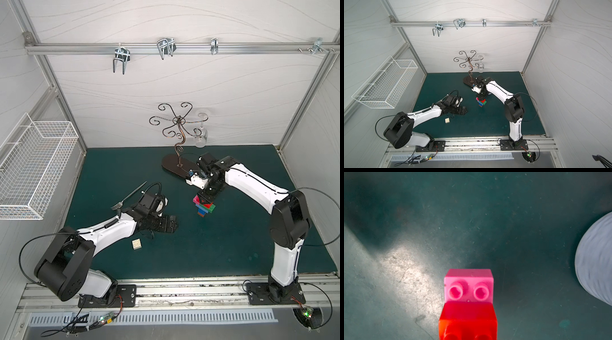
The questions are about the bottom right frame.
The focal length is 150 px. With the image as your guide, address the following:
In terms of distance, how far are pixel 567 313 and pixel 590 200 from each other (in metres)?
0.125

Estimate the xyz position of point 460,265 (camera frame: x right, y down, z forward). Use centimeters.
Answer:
(-2.2, 1.1, 18.0)

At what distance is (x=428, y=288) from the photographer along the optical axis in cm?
18.5

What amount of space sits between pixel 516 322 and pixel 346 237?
0.237m

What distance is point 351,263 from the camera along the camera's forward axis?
176mm

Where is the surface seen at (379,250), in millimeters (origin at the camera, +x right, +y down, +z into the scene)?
(-123, -7, 174)

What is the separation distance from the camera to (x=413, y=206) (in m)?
0.166

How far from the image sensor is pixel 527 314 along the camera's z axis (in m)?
0.195

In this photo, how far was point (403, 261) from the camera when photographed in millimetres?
177

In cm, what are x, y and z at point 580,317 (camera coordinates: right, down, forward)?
(12.8, 7.3, 19.8)

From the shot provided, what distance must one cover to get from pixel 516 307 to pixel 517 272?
44mm

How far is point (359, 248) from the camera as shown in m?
0.172

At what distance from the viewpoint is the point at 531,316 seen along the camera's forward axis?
196 mm

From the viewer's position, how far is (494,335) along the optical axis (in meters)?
0.074

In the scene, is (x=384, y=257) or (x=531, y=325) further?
(x=531, y=325)

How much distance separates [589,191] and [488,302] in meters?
0.161

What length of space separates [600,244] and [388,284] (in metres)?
0.234

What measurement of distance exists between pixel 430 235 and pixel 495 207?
8.0 centimetres

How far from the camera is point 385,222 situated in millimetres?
168

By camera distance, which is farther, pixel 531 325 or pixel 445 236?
pixel 531 325
